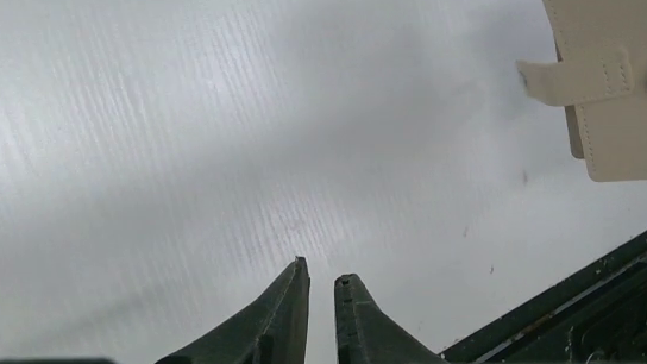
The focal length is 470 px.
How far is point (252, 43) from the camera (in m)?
0.225
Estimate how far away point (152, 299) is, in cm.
21.7
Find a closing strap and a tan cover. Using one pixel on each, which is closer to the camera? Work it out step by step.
Closing strap: pixel (594, 74), depth ≈ 20.9 cm
Tan cover: pixel (630, 0), depth ≈ 18.6 cm
Compare the depths: 18.6 < 20.9
Closer: tan cover
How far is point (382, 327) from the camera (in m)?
0.097
